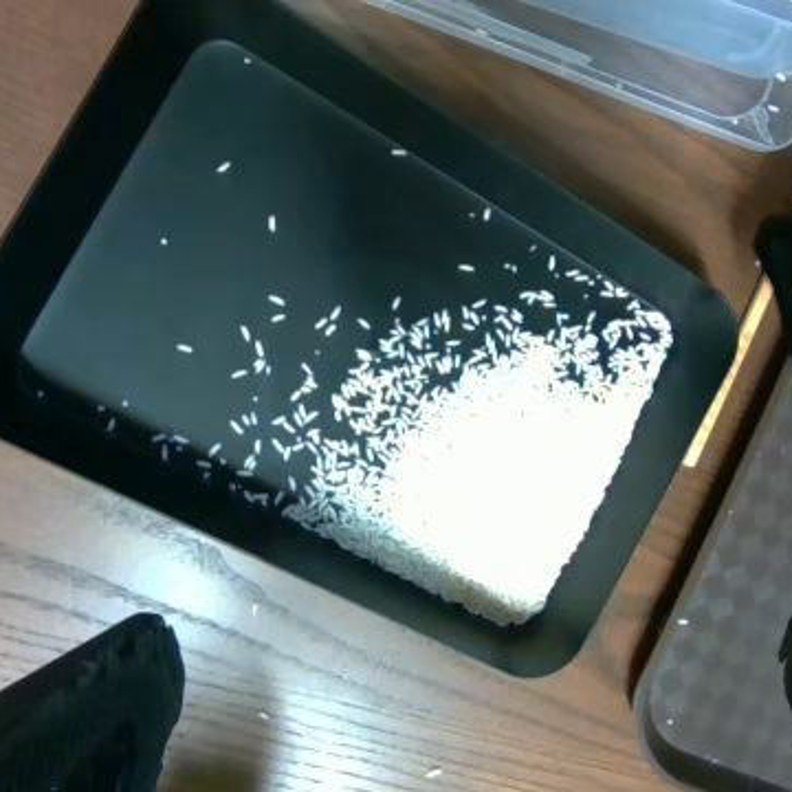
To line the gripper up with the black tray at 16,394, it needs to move one hundred eighty-six millimetres left.
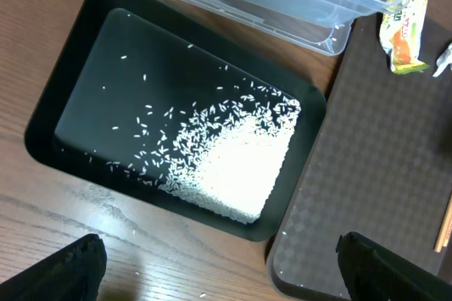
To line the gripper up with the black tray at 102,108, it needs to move one hundred twenty-eight millimetres left.
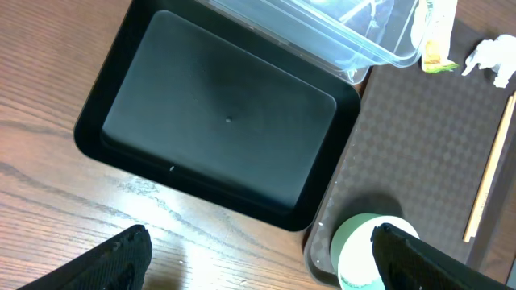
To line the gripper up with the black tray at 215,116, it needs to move fifty-three millimetres left.
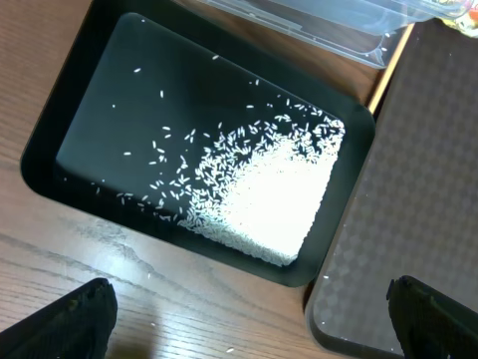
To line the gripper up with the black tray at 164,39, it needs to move eighty-one millimetres left.
